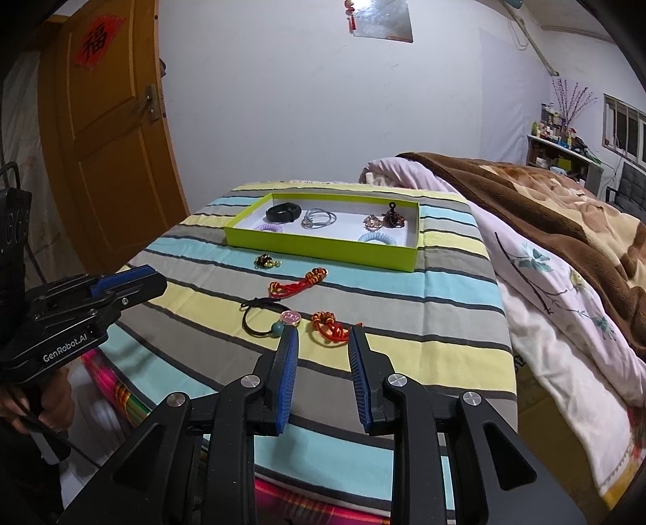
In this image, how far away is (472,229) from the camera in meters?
0.36

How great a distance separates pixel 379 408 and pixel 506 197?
0.72m

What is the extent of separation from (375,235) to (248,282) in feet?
0.60

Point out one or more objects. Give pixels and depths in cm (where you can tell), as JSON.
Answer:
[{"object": "gold-black brooch", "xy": [266, 262], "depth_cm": 31.7}, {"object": "lime-green tray", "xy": [323, 248], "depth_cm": 31.1}, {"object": "black beaded hair tie", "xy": [266, 321]}, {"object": "orange door", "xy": [109, 133]}, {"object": "red knot cord", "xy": [298, 284]}, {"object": "orange knot", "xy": [328, 324], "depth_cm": 22.0}]

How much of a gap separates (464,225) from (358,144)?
3.899ft

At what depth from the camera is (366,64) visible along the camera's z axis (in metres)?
1.04

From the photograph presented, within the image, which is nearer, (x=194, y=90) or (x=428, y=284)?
(x=428, y=284)

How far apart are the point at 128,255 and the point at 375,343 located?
153.8 cm

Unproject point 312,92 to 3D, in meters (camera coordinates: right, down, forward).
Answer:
(-0.047, -0.989, 1.122)

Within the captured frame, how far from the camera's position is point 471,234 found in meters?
0.34

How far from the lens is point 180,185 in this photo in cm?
99.4

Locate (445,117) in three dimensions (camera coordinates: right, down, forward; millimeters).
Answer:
(836, -1032, 1286)

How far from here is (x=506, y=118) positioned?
4.257 ft

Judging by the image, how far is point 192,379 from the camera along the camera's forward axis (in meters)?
0.19

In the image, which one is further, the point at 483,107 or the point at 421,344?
the point at 483,107

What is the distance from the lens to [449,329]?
8.31 inches

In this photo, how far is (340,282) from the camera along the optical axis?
0.929ft
